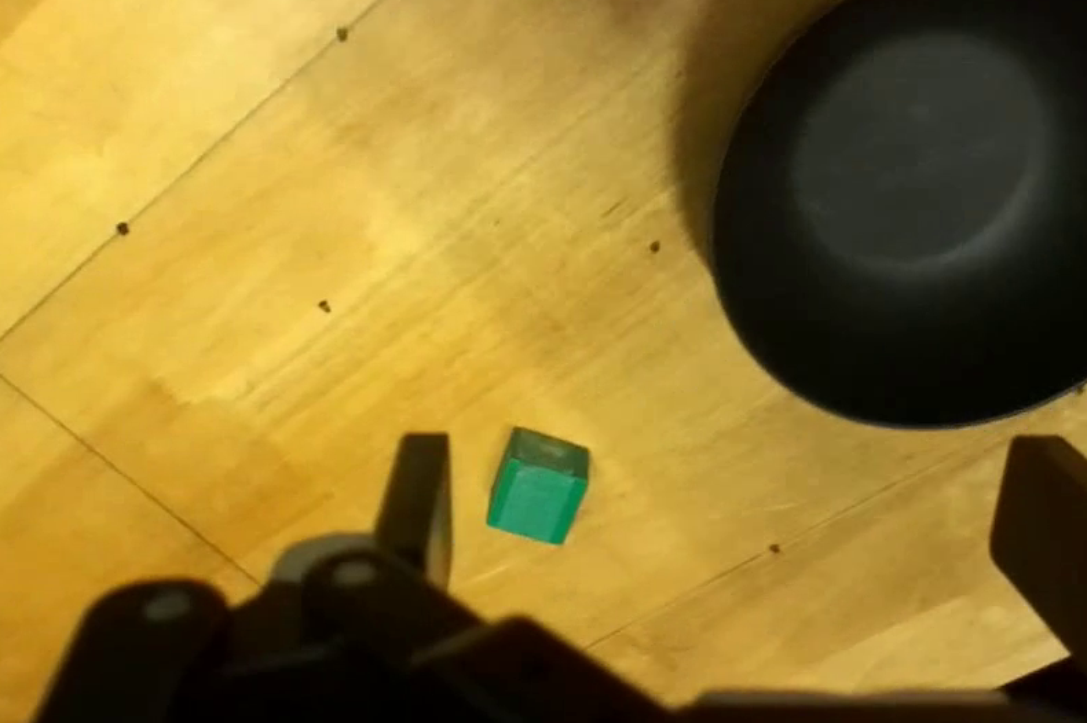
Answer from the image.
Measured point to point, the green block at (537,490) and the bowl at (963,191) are 21.6 cm apart.
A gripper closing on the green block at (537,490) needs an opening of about 4.1 cm.
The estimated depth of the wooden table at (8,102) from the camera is 39.6 cm.
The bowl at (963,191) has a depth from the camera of 39.8 cm.
